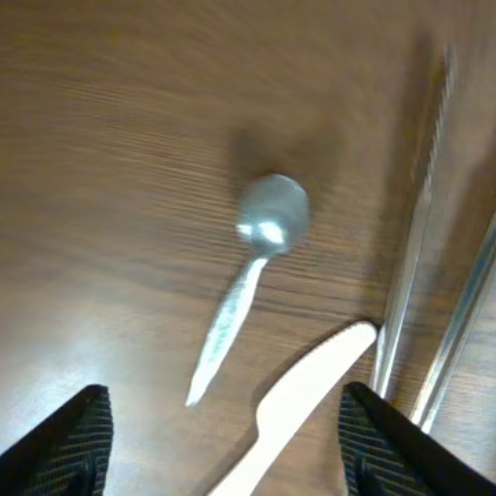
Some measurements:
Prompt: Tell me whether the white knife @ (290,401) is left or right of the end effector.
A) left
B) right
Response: B)

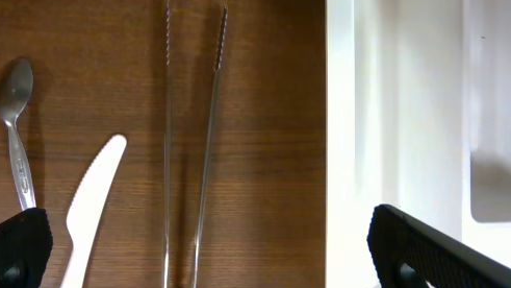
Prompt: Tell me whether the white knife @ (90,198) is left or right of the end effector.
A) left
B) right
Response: A)

